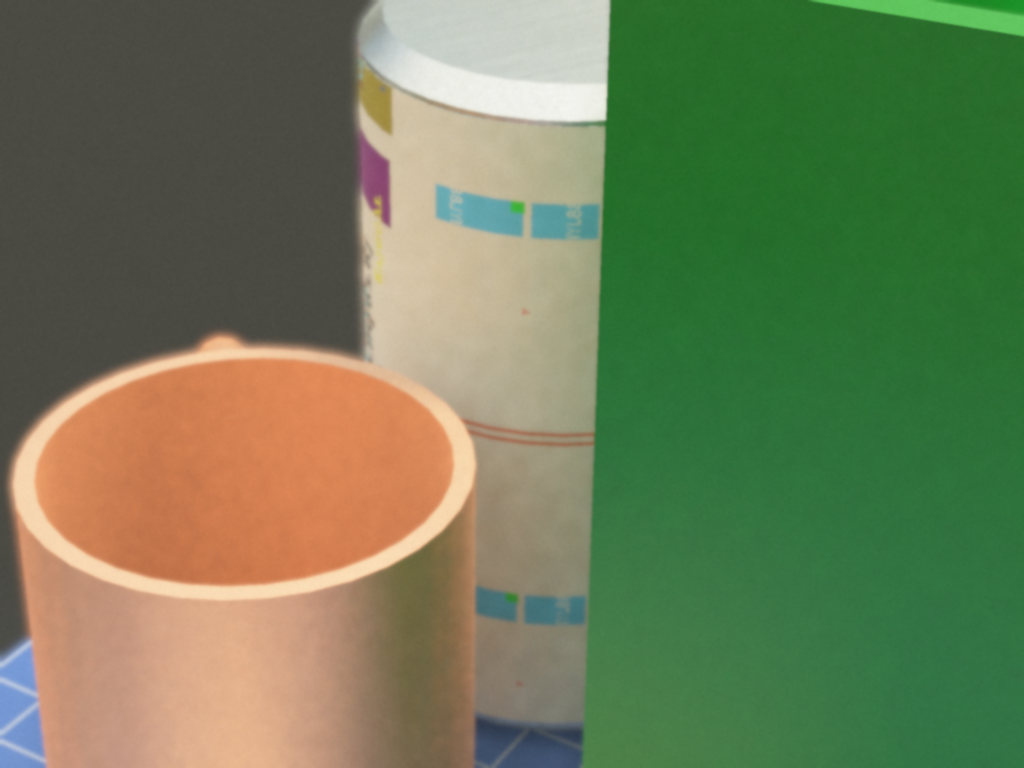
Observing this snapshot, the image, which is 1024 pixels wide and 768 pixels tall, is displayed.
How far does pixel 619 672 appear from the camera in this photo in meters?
0.294

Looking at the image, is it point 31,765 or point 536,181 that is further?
point 31,765

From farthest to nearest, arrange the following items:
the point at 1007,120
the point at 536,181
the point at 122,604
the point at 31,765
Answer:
the point at 31,765, the point at 536,181, the point at 122,604, the point at 1007,120

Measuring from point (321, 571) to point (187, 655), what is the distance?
0.070m

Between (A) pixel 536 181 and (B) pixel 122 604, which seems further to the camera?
(A) pixel 536 181

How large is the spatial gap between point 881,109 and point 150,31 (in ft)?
9.394

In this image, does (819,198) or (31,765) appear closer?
(819,198)

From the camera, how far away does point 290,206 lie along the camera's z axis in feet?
8.513

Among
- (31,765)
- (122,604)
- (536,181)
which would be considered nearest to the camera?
(122,604)

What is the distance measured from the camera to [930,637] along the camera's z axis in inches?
10.71

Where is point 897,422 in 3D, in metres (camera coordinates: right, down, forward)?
(0.043, 0.004, 0.260)

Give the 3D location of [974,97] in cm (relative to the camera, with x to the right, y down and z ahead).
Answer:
(4.8, -3.0, 23.8)

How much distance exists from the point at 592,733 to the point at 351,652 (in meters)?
0.037

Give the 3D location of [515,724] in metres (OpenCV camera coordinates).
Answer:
(0.001, 0.059, 0.397)

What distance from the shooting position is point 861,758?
0.285 meters

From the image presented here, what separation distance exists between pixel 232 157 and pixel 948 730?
2473 millimetres

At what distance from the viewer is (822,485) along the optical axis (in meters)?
0.268

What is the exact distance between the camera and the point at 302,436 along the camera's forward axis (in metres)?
0.367

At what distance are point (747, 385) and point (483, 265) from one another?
95 mm

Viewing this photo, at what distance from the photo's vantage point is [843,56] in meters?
0.241

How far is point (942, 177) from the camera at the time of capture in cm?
24.3

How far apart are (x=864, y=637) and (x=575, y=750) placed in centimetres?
13.0

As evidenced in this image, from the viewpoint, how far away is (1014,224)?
0.242 m
